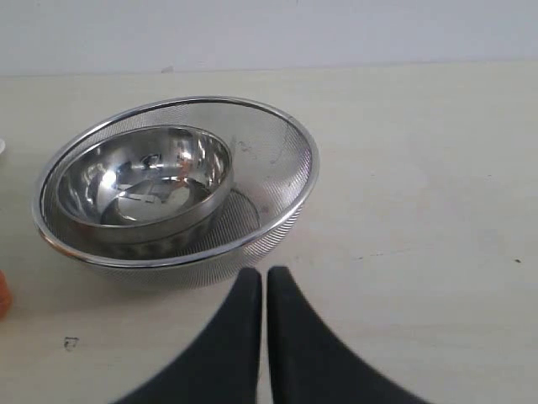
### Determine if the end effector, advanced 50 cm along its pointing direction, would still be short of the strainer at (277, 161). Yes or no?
no

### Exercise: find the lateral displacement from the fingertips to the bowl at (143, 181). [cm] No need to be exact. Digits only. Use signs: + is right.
-10

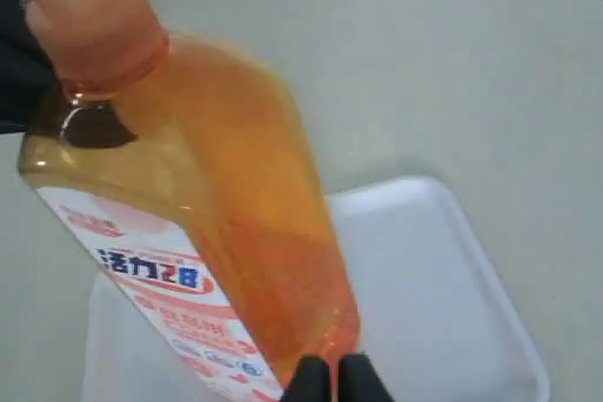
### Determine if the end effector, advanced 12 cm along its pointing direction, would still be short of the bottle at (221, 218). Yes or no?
no

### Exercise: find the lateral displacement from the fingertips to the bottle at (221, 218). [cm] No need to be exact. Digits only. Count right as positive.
-4

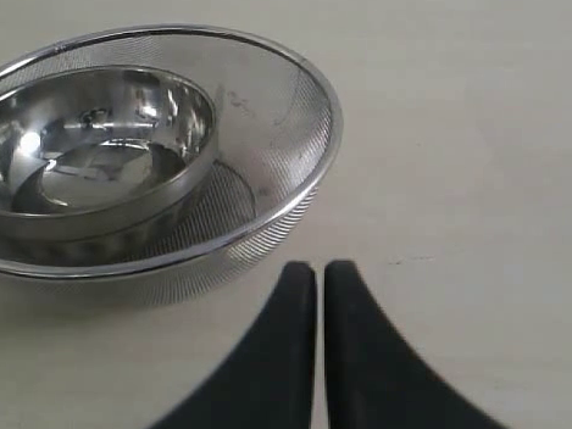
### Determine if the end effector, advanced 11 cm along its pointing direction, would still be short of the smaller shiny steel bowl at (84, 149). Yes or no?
yes

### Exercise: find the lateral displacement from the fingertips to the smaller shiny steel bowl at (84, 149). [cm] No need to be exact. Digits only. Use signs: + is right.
-13

